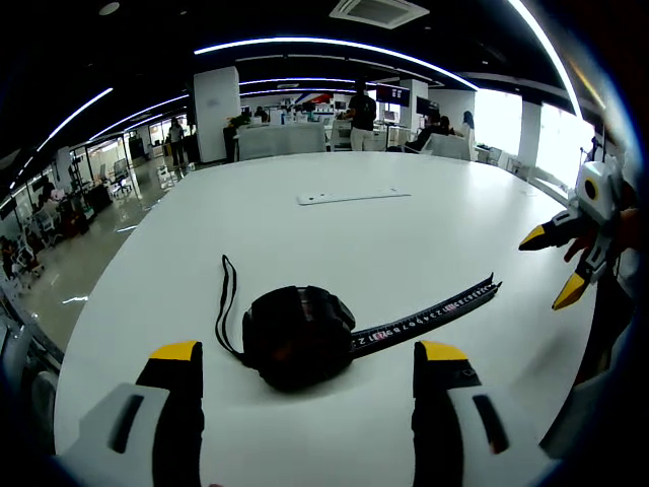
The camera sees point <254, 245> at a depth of 342 millimetres.
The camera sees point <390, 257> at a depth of 310 millimetres.
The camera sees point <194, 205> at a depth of 499 millimetres.
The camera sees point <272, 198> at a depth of 505 millimetres.
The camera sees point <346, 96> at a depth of 5251 millimetres.
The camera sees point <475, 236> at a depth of 355 millimetres.
